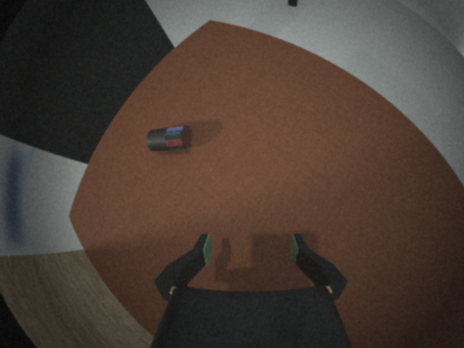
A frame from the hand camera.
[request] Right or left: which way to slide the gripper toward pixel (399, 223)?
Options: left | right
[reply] right
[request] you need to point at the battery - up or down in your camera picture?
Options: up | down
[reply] up
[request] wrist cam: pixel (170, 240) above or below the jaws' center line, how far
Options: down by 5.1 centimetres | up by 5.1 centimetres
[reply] down by 5.1 centimetres
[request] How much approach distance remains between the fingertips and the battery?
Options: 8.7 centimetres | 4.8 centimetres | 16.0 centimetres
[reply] 8.7 centimetres
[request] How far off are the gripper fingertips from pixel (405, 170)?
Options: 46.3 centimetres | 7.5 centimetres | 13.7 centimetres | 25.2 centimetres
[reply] 25.2 centimetres
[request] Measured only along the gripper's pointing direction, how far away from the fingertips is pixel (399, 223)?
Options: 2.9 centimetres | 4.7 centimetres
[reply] 2.9 centimetres
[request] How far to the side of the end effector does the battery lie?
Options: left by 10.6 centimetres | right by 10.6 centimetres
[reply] left by 10.6 centimetres
